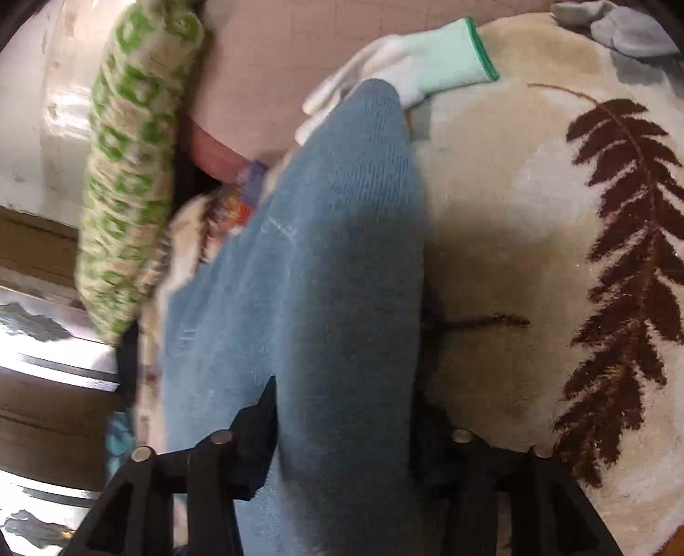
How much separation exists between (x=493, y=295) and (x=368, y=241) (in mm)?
54

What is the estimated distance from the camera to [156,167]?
0.832 ft

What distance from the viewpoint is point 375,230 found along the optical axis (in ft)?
0.273

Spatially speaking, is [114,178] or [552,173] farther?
[114,178]

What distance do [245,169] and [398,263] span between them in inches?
10.78

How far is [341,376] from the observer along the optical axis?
72mm

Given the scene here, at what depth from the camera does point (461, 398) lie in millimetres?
94

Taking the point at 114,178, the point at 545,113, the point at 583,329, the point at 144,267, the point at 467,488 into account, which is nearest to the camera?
the point at 467,488

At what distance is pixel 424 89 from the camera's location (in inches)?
5.71

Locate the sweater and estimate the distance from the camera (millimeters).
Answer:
(326,268), 82 millimeters

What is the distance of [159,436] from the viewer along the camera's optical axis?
0.320 meters

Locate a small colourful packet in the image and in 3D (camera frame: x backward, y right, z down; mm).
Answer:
(238,198), at (-277, -107, -85)

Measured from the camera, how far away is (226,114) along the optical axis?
24.1 centimetres

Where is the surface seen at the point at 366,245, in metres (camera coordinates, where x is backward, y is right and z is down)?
(-0.082, 0.007, -0.009)

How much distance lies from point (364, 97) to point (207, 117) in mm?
224

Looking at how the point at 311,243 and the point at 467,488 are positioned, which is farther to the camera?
the point at 311,243

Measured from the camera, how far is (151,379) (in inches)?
15.89

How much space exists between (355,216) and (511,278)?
62mm

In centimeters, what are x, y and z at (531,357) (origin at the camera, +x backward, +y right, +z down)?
(-8.1, 6.7, 2.6)

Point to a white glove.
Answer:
(408, 65)
